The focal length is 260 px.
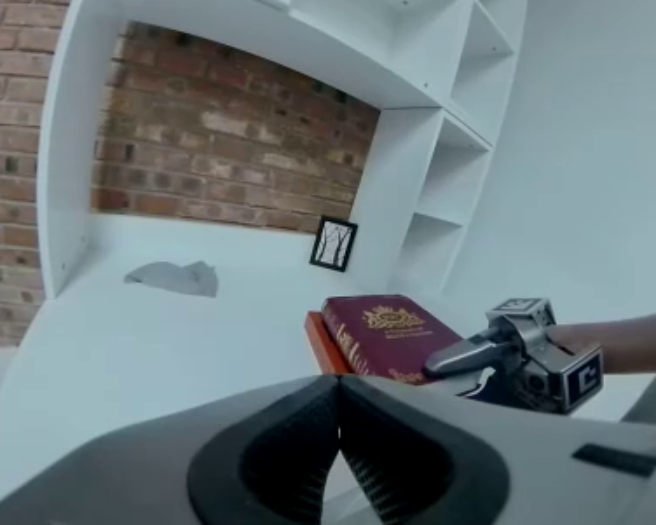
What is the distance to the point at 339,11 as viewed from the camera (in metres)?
0.502

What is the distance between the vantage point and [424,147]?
56.4 cm

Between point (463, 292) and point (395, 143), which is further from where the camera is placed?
point (463, 292)

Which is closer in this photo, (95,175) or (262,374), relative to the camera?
(262,374)

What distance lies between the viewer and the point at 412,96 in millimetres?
514

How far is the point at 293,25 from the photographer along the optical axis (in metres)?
0.326

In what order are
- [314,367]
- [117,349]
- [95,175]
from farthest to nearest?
1. [95,175]
2. [314,367]
3. [117,349]

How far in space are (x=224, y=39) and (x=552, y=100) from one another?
1.151m

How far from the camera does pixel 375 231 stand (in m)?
0.701

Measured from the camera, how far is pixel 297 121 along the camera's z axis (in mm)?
663

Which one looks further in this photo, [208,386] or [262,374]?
[262,374]

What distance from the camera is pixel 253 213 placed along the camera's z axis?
0.728 meters

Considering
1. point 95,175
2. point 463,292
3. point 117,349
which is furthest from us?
point 463,292

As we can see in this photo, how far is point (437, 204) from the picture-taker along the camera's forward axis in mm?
831

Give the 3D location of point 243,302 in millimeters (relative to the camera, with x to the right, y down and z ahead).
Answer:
(-163, 78, 495)

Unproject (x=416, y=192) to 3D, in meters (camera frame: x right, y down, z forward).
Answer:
(0.208, -0.164, 0.590)

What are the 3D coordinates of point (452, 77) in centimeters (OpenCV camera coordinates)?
(28.9, -42.7, 49.4)

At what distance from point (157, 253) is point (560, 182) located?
1289mm

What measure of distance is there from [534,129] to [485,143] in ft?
1.462

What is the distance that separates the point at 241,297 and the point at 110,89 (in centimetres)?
55.2

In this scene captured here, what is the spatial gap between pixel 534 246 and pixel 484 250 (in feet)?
0.679

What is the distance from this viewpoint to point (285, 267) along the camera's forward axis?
0.729 metres

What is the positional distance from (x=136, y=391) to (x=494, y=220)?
1207 millimetres
